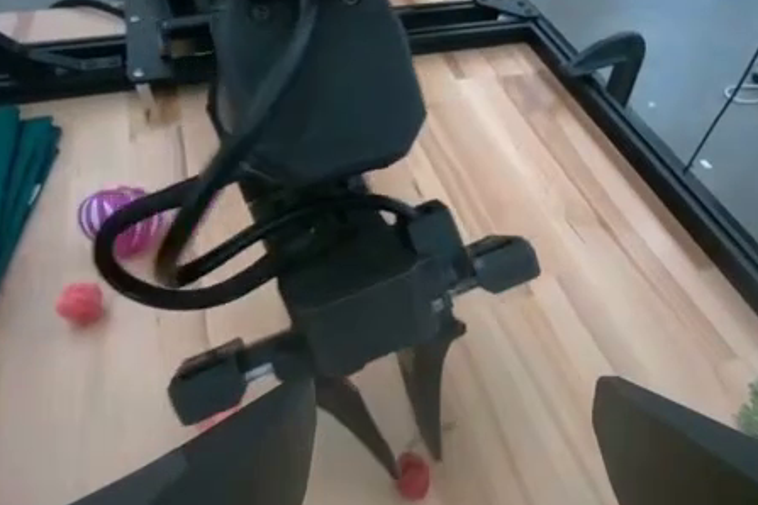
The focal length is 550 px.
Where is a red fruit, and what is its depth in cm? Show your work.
Position in the image: (412, 483)
Opposite edges: (413, 453), (413, 500)
Size in the image = 500 - 453 = 47 px
True size ≈ 2.6 cm
Distance from the camera = focal length · true size / size in the image = 550 · 2.6 / 47 = 30.4 cm
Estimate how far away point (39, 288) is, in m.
0.384
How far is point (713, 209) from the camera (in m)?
0.460
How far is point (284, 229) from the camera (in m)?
0.228
